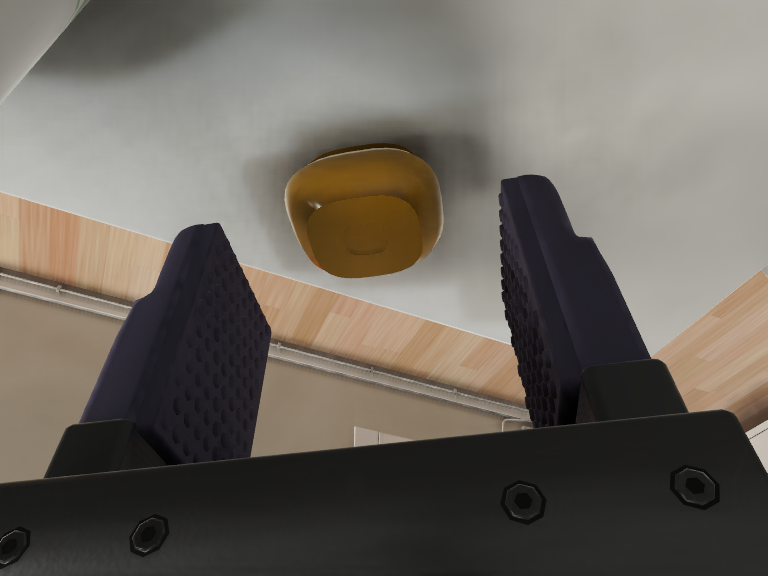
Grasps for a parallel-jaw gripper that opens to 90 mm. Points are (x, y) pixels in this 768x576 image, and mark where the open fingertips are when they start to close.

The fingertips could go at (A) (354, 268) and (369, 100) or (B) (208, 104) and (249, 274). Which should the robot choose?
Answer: A

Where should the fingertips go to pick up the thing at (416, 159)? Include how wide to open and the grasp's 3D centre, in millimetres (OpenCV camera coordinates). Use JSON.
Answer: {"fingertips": [[253, 197], [477, 187]], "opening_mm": 58, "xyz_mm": [-5, -25, 141]}

